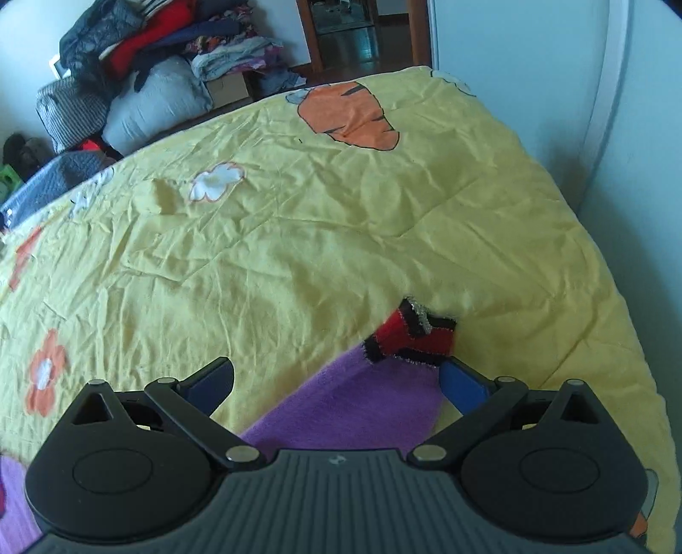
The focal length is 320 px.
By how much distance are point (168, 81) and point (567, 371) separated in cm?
185.4

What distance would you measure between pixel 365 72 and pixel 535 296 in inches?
94.16

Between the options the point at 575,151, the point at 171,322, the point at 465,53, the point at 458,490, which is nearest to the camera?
the point at 458,490

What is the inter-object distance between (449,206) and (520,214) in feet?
0.171

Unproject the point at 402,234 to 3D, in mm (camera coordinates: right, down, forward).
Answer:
(42, -34, 200)

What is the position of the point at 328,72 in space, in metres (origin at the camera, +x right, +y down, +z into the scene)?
(-0.063, -1.556, 1.931)

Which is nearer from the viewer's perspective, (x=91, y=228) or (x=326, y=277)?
(x=326, y=277)

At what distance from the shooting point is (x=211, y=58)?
1.249m

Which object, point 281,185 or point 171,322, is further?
point 281,185

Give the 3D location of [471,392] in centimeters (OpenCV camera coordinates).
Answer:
(4.7, 3.7, 10.0)

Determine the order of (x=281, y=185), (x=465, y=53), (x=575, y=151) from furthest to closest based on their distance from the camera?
(x=465, y=53) → (x=575, y=151) → (x=281, y=185)

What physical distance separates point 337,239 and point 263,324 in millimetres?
73

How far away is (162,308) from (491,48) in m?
0.833

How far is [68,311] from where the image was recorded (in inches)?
9.60

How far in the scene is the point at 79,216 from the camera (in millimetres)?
344

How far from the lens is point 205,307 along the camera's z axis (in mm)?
204

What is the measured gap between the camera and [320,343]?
0.173m

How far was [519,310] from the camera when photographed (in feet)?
0.511

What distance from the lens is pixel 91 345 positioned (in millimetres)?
212

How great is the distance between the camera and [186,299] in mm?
212

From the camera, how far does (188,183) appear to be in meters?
0.294

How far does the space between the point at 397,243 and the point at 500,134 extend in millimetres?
161
